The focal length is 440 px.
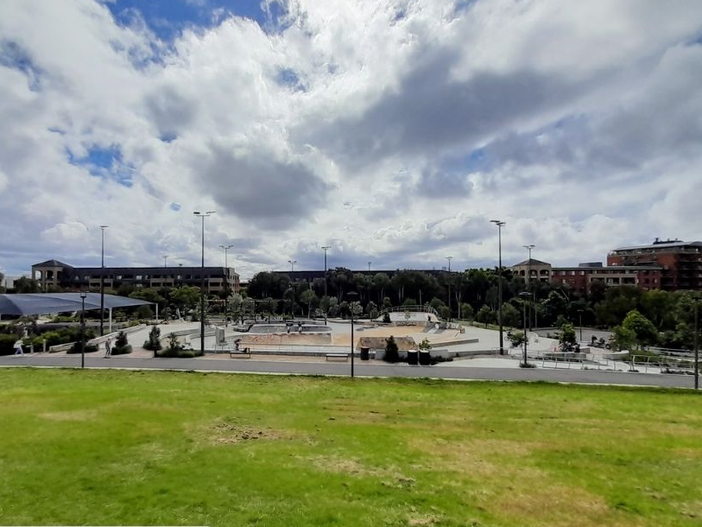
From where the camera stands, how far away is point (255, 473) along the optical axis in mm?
10539

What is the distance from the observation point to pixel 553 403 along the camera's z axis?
70.8ft

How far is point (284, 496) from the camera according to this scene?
9414mm

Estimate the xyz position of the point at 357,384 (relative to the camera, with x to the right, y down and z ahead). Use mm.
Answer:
(299, 6978, 24916)

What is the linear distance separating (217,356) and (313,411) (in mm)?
20060

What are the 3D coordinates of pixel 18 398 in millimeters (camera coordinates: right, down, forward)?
(-14527, 5958, 18246)

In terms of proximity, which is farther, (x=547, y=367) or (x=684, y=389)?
(x=547, y=367)

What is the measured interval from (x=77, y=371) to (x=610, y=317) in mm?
68311

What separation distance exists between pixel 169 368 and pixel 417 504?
24.0 metres

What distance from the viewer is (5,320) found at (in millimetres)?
63692

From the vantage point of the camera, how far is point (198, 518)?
8222mm

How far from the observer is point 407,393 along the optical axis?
22660 mm

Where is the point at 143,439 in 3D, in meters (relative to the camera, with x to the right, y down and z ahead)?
(-6.41, 5.47, 13.06)

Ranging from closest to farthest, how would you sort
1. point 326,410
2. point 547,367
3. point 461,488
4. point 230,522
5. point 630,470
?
point 230,522, point 461,488, point 630,470, point 326,410, point 547,367

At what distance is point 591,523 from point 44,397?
20.7 m

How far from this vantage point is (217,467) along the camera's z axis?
35.6 feet

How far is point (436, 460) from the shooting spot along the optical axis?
40.7 ft

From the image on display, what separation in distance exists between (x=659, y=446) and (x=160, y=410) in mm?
17797

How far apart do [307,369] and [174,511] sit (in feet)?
70.2

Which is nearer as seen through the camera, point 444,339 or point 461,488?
point 461,488

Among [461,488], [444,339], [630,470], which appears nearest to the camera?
[461,488]

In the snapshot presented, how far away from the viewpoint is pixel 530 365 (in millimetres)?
33253

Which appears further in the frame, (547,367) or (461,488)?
(547,367)
